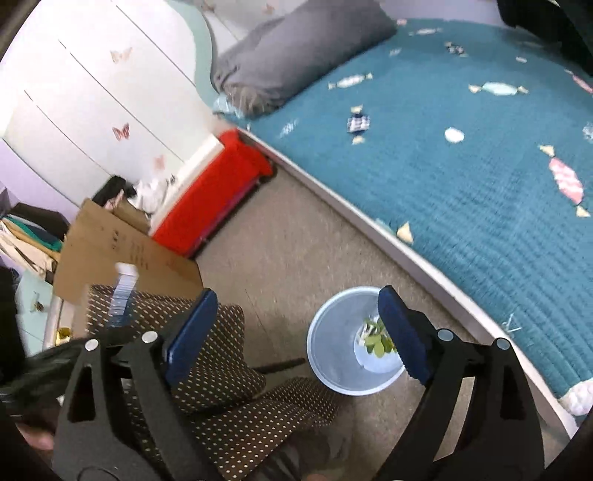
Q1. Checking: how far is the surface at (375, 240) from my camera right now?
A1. 471 mm.

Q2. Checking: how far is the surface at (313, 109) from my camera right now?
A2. 676 mm.

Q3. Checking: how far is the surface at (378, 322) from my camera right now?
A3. 633 mm.

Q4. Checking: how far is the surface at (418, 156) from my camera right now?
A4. 372 mm.

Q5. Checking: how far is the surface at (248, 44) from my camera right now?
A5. 907 mm.

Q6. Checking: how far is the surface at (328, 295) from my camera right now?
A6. 808 mm.

